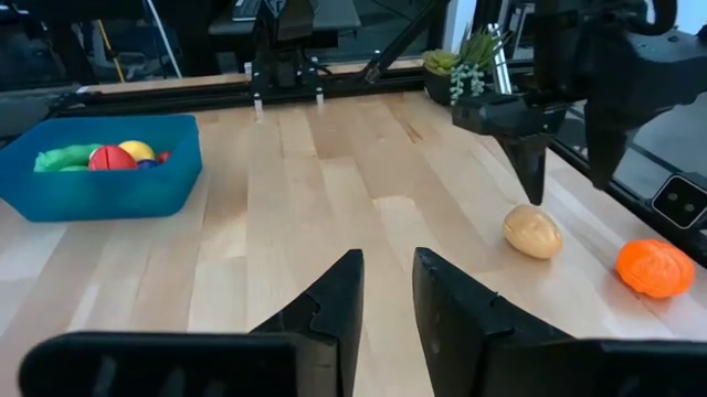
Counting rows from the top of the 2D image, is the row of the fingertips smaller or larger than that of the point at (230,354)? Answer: smaller
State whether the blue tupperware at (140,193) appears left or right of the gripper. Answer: left
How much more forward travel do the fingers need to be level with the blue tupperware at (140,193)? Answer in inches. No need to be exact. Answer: approx. 10 inches
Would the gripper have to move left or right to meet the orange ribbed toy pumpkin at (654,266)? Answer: right
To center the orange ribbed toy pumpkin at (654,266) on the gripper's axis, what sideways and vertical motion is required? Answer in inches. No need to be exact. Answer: right: 9 inches and down: 4 inches
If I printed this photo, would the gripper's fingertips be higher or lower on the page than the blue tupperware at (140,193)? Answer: lower
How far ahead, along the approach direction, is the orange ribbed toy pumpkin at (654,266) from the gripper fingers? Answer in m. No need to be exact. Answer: approx. 0.16 metres
